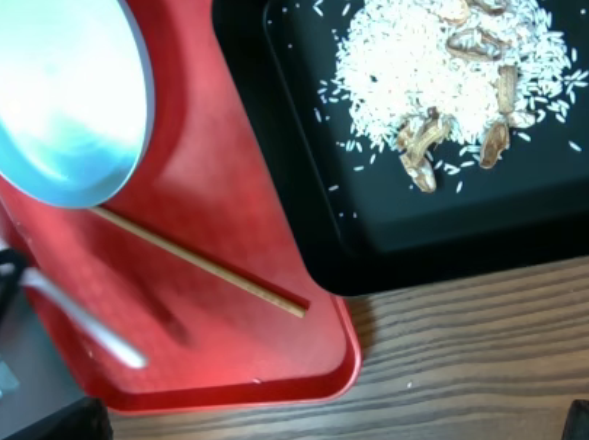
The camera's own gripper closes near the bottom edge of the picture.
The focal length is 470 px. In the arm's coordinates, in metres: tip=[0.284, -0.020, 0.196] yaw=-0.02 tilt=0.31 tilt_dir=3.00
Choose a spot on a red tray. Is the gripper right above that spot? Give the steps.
Red tray: at (239, 356)
Going straight down, the gripper lands at: (443, 182)
Offset right in the image ~ -0.149 m
Offset up in the image ~ -0.159 m
Image right, in the arm's axes = (cos(yaw), sin(yaw)) = (cos(-0.02), sin(-0.02)) = (1.000, -0.020)
Image up, in the arm's axes = (-sin(yaw), cos(yaw)) = (0.020, 1.000)
Move = offset right * image right + offset up * image up = -0.149 * (1.000, -0.020) + (-0.159) * (0.020, 1.000) = (-0.152, -0.156) m
New position = tip + move = (0.284, -0.020) + (-0.152, -0.156) = (0.132, -0.176) m
Distance to move = sqrt((-0.152)**2 + (-0.156)**2) = 0.218 m
Lined up (within 0.02 m)? 0.218 >= 0.02, so no
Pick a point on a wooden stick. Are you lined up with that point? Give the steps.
Wooden stick: at (109, 215)
Going straight down, the gripper lands at: (443, 182)
Offset right in the image ~ -0.251 m
Offset up in the image ~ -0.048 m
Image right, in the arm's axes = (cos(yaw), sin(yaw)) = (cos(-0.02), sin(-0.02)) = (1.000, -0.020)
Image up, in the arm's axes = (-sin(yaw), cos(yaw)) = (0.020, 1.000)
Move = offset right * image right + offset up * image up = -0.251 * (1.000, -0.020) + (-0.048) * (0.020, 1.000) = (-0.252, -0.043) m
New position = tip + move = (0.284, -0.020) + (-0.252, -0.043) = (0.032, -0.063) m
Distance to move = sqrt((-0.252)**2 + (-0.043)**2) = 0.256 m
Lined up (within 0.02 m)? 0.256 >= 0.02, so no
